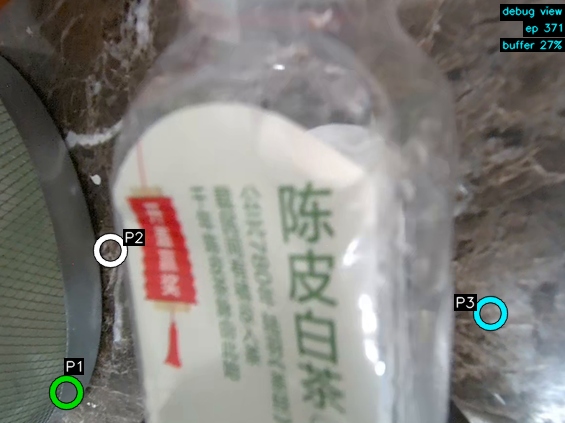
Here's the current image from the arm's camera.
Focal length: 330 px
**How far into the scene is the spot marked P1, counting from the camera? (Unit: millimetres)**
about 173 mm

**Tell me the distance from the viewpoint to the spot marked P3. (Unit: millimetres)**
about 87 mm

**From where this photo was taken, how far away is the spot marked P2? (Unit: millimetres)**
about 159 mm

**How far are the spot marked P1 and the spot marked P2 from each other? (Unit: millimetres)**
about 76 mm

